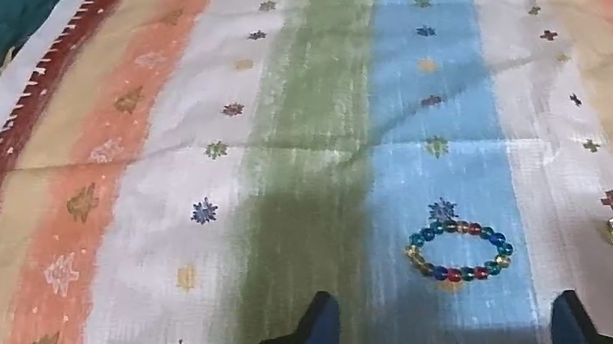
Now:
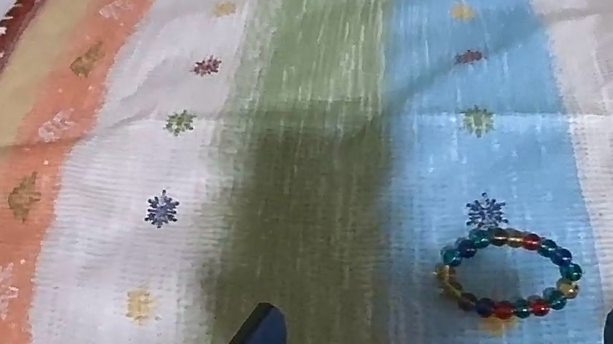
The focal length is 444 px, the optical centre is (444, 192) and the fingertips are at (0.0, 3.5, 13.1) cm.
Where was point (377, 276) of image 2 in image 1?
[364, 252]
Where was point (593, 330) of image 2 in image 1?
[523, 290]
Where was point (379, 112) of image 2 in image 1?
[365, 143]
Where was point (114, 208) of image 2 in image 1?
[165, 210]
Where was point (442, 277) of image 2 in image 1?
[410, 253]
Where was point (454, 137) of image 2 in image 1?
[419, 158]
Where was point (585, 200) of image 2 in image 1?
[517, 200]
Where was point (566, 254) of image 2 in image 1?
[501, 237]
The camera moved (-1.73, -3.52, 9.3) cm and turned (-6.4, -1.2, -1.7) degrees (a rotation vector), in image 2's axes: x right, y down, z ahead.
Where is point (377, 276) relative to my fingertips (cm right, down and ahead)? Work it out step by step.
Match in image 1: (364, 252)
Lens distortion: small
Without the rotation = (364, 252) rotated by (6.4, 1.2, 1.7) degrees = (373, 200)
Disparity in y = 200 - 276 = -76 px
Pixels from centre = 200 - 192 = 8 px
Depth = (focal length × move down - pixels from centre × move ahead) / disparity = (444 × (-3.52) - 8 × 9.3) / (-76) = (-1562.88 - 74.4) / (-76) = -1637.28 / (-76) = 21.5 cm
Right of the camera ≈ -3.3 cm
Down from the camera ≈ 4.2 cm
Offset = (right, down, depth) - fingertips = (-3.3, 4.2, 21.5) - (0.0, 3.5, 13.1) = (-3.3, 0.7, 8.4) cm
Between the fingers? no
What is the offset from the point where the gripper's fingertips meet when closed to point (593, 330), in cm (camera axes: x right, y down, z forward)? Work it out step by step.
Match in image 1: (523, 290)
Lens distortion: too large to triangulate
Depth by eye ≈ 21.1 cm
Right of the camera ≈ 7.7 cm
Down from the camera ≈ 7.1 cm
Offset = (right, down, depth) - fingertips = (7.7, 7.1, 21.1) - (0.0, 3.5, 13.1) = (7.7, 3.6, 8.0) cm
Between the fingers? no
